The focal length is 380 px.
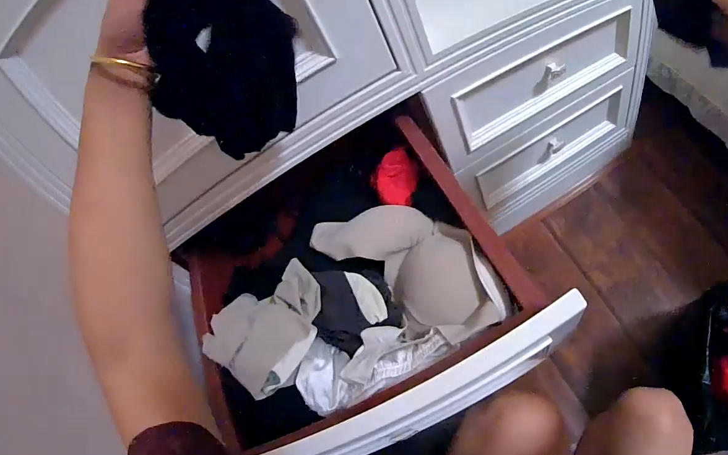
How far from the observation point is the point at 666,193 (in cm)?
72.0

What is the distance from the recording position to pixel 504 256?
39.2cm

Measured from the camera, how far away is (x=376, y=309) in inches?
16.94

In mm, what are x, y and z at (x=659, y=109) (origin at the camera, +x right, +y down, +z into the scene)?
(895, -350, 866)

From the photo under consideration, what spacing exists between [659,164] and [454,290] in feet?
2.605

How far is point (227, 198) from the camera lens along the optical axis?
484 mm

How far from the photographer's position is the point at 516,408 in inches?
14.89

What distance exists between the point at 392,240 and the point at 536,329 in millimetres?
217

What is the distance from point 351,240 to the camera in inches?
18.24

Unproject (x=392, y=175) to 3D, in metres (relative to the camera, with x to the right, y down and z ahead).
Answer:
(0.040, -0.072, 0.531)

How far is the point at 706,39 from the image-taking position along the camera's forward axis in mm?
216

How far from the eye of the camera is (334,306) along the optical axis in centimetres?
44.6

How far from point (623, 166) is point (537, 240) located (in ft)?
1.119

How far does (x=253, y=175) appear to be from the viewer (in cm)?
47.6

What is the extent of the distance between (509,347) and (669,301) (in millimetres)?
592

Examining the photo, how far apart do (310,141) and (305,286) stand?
0.179 meters

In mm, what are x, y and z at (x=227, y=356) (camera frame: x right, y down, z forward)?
(-175, 161, 436)
